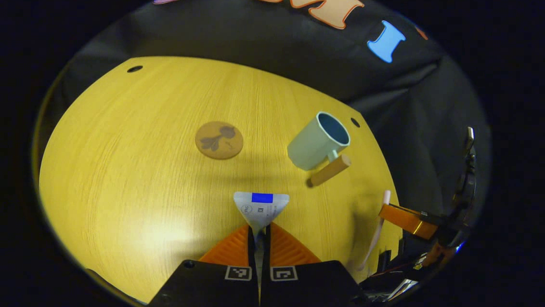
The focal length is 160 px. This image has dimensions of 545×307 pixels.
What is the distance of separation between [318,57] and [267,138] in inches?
16.86

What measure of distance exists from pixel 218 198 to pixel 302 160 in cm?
15.6

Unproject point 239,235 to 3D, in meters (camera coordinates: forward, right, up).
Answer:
(0.109, -0.027, -0.077)

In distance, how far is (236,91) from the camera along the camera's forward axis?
1.150ft

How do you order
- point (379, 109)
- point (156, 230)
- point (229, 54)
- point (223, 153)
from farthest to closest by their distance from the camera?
point (379, 109)
point (229, 54)
point (223, 153)
point (156, 230)

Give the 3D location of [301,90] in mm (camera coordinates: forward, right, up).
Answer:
(515, 108, 260)

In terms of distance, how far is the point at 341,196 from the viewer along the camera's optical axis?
0.962 ft

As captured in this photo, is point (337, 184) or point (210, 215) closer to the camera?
point (210, 215)

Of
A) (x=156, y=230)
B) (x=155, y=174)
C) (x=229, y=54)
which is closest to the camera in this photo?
(x=156, y=230)

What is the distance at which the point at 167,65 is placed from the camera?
0.998ft

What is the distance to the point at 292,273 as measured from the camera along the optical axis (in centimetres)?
5.7

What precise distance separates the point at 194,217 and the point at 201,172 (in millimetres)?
74

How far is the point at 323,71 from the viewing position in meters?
0.497

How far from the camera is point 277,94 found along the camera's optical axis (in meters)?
0.421

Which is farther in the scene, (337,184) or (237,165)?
(337,184)

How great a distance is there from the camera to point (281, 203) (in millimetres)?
121

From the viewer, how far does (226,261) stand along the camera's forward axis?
2.73 inches

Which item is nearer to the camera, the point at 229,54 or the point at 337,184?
the point at 337,184

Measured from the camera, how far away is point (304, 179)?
0.276m

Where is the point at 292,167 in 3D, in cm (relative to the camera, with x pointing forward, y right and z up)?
(28.2, 3.7, -2.9)

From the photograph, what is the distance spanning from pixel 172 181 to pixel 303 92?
513mm

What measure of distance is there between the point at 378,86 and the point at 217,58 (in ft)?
2.289

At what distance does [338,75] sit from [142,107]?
651 millimetres
